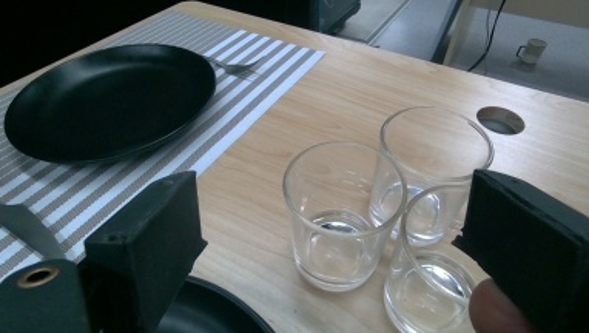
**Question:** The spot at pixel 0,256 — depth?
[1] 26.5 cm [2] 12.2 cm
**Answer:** 1

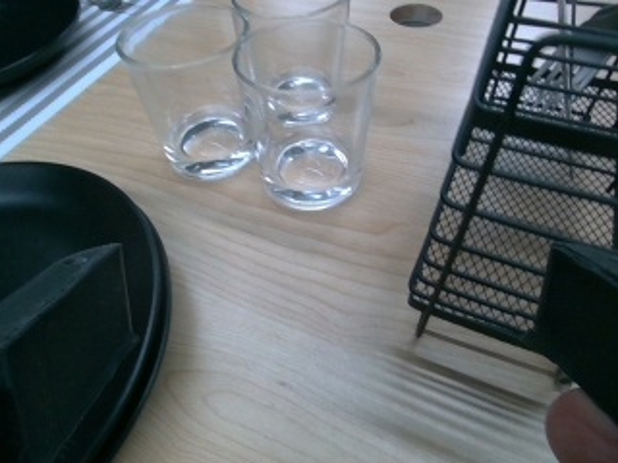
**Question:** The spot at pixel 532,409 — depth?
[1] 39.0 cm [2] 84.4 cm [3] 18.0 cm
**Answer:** 3

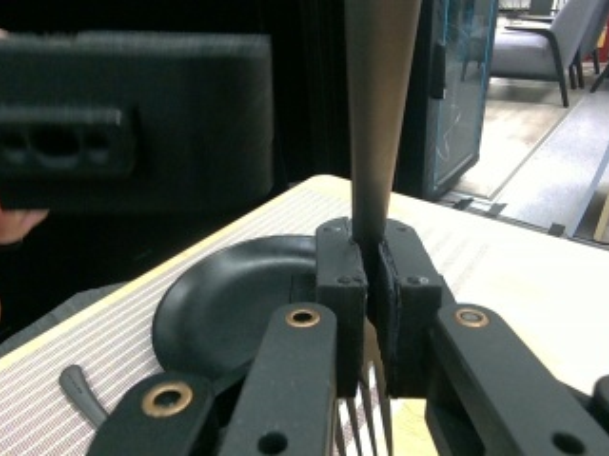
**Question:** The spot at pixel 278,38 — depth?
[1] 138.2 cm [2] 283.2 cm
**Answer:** 1

